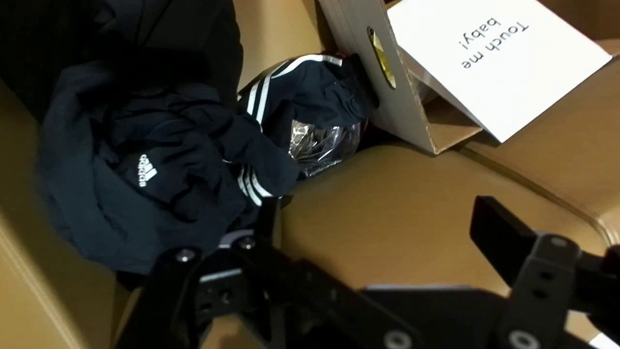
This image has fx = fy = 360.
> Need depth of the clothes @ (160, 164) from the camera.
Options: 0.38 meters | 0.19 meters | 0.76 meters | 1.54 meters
0.38 meters
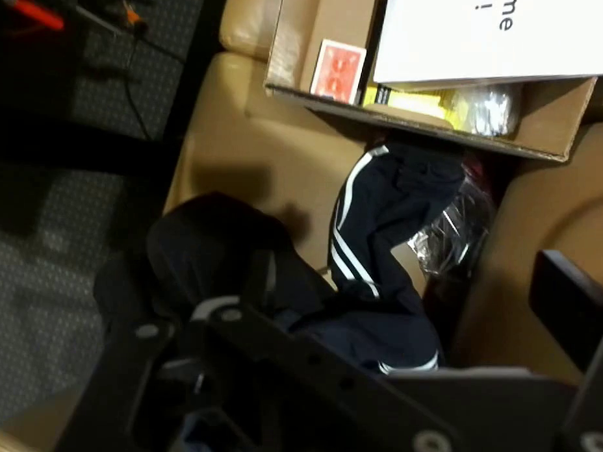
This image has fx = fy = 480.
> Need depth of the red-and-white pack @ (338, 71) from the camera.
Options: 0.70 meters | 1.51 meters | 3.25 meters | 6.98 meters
0.70 meters
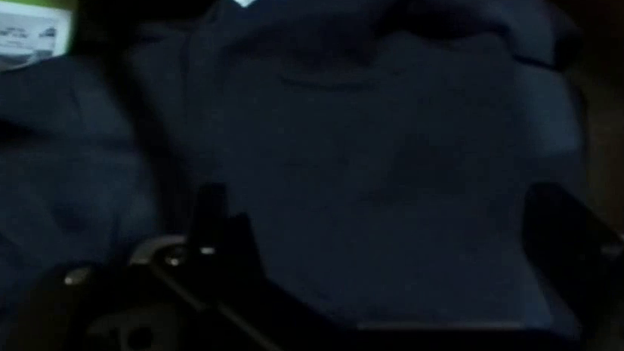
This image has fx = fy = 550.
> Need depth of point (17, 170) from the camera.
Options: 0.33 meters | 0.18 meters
0.18 meters
